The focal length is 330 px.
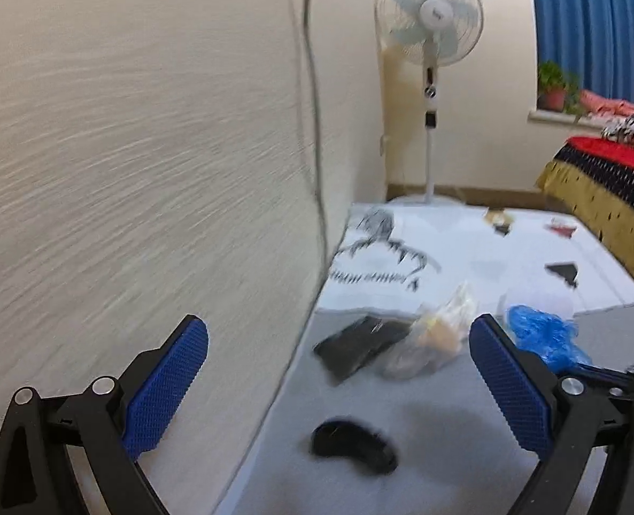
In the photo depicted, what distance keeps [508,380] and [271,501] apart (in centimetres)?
19.9

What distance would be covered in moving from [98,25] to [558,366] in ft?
0.94

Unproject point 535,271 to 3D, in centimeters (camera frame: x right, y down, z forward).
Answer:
(31.5, 2.8, 40.3)

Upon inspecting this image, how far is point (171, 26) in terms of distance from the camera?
0.12 metres

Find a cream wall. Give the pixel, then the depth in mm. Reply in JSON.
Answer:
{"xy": [99, 116], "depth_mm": 96}

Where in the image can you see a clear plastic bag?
(427,338)

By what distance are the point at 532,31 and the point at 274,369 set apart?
175.7 centimetres

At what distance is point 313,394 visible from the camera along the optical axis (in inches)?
10.99

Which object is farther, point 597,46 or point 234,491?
point 597,46

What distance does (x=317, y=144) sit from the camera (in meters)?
0.38

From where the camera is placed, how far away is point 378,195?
1.24m

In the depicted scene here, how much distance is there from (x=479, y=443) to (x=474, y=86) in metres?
1.56

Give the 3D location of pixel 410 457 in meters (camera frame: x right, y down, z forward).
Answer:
(0.068, 0.156, 0.213)

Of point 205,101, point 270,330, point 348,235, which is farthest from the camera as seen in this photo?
point 348,235

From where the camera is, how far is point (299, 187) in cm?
33.4

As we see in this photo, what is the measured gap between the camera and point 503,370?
0.08 meters

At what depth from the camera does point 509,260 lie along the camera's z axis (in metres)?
0.44

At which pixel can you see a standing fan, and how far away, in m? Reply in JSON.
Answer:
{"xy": [427, 19], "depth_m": 0.912}

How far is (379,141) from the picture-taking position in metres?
1.23

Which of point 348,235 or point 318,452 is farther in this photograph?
point 348,235
